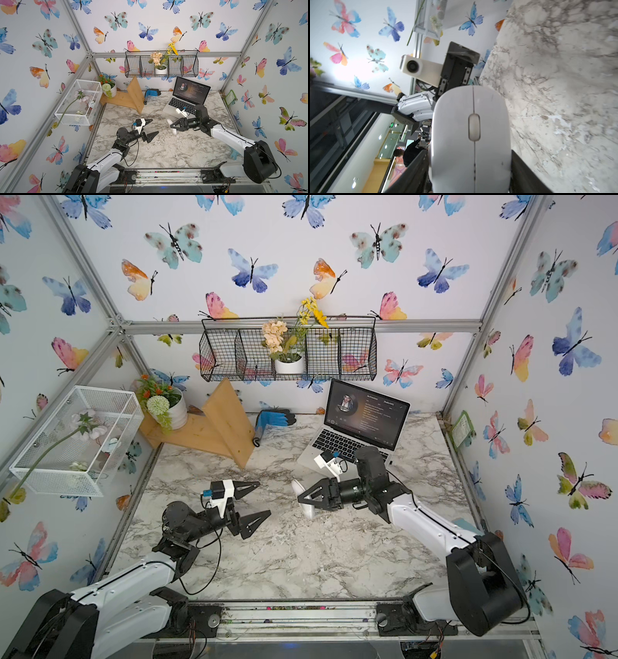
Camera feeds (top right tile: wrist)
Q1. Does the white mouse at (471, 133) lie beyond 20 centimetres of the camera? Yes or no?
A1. no

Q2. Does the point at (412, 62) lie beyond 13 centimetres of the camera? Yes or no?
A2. yes

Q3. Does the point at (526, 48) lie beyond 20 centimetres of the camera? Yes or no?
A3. yes

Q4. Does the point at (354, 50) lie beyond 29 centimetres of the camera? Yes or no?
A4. yes

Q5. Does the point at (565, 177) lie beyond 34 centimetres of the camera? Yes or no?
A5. no

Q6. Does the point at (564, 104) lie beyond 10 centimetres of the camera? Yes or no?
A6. yes

